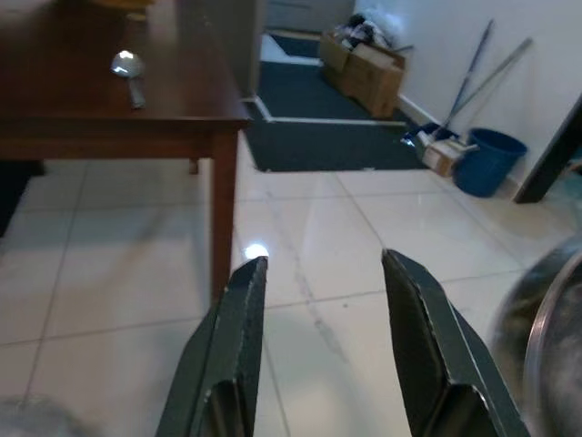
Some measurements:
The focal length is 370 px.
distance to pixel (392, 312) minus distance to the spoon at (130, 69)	-47.9 cm
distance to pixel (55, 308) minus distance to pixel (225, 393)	91.5 cm
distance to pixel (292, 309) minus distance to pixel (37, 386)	24.8 cm
